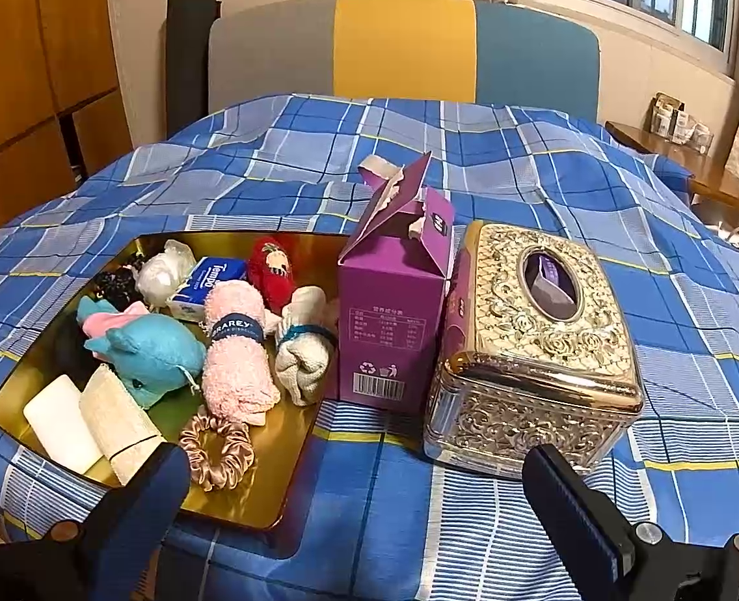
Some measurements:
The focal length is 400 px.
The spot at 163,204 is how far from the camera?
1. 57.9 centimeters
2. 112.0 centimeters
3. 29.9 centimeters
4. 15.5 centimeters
1

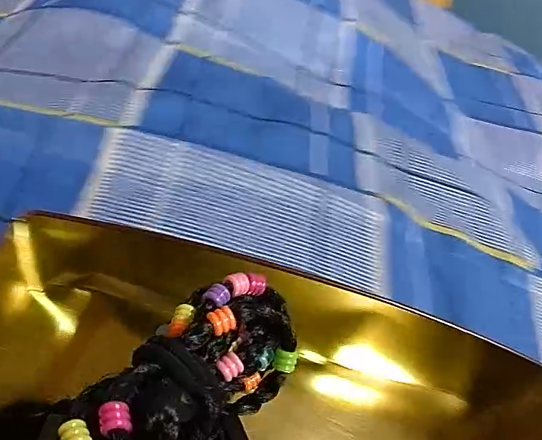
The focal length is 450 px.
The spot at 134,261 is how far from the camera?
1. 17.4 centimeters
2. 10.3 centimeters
1

